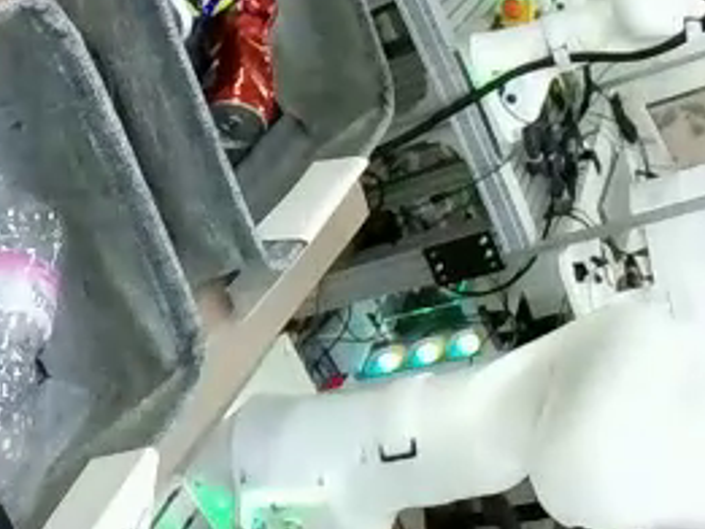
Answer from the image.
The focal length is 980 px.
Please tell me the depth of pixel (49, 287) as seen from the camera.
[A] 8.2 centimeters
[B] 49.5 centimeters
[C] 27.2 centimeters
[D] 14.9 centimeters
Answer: B
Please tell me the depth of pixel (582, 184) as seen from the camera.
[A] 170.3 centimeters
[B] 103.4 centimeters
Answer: A
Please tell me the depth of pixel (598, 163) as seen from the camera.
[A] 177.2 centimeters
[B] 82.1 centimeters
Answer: A
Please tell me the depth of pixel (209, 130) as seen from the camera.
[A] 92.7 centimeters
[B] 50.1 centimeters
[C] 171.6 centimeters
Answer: B
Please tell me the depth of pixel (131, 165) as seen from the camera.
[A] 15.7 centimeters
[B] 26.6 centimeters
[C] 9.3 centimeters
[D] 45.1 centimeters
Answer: D
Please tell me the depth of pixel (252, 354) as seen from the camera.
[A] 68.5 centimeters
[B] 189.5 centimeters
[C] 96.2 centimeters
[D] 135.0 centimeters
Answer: A
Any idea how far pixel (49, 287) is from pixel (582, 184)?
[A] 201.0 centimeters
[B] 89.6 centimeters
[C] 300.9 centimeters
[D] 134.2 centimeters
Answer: D
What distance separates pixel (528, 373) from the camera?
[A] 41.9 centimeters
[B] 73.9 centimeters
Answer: B
